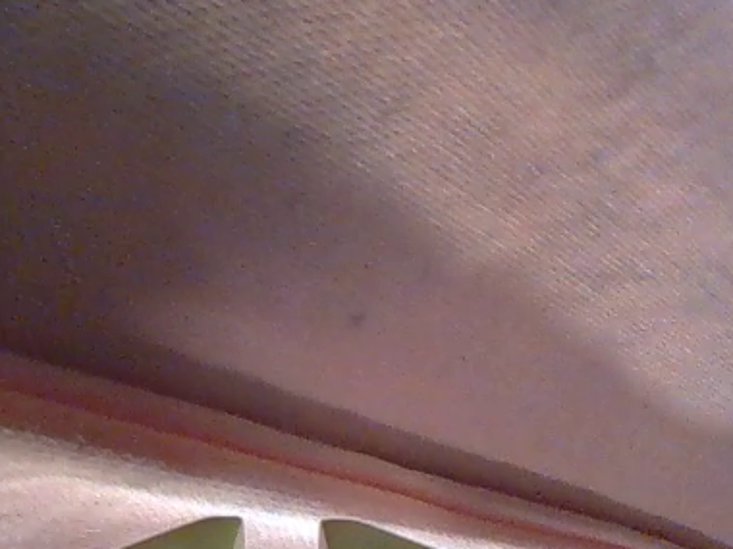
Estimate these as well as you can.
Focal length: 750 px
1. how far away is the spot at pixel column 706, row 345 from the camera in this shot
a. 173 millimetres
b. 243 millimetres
a
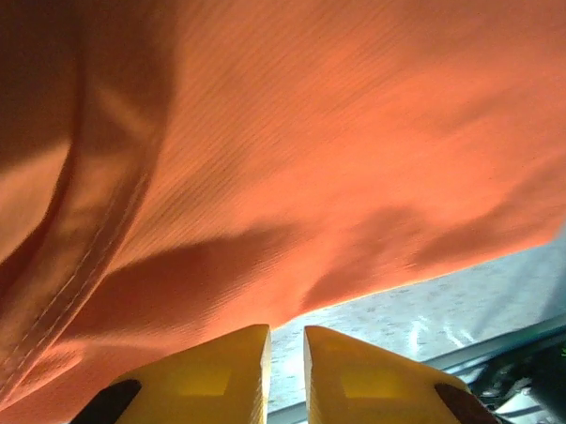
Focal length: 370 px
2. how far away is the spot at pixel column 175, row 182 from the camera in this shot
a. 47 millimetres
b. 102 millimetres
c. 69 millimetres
b
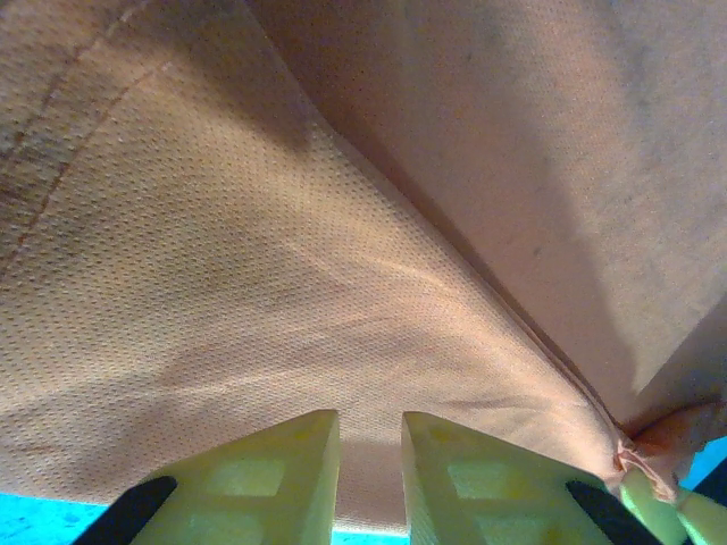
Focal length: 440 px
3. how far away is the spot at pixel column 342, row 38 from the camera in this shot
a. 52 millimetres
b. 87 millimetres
b
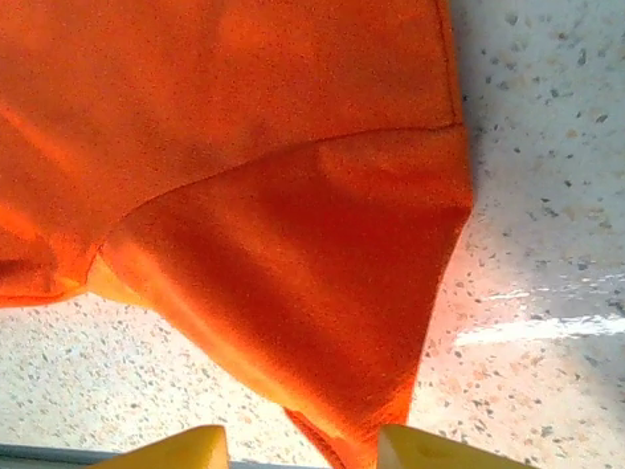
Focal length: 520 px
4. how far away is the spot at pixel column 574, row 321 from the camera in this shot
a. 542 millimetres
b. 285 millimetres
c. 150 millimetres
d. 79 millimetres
c
